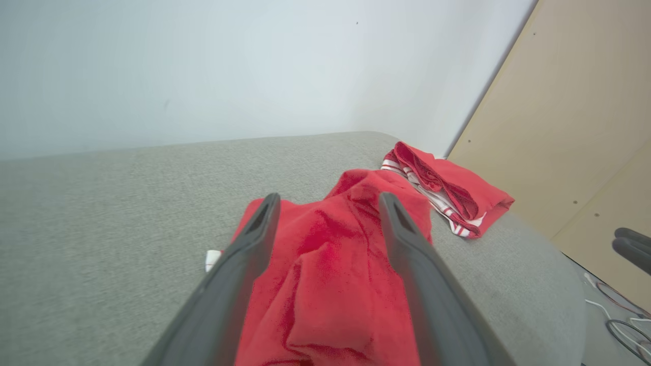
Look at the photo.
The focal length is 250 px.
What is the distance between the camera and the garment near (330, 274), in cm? 12.2
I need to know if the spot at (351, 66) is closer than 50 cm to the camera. no
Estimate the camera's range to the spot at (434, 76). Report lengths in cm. 85.5
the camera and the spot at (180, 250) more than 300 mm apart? no
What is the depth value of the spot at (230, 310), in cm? 6.3
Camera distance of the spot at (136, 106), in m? 0.395
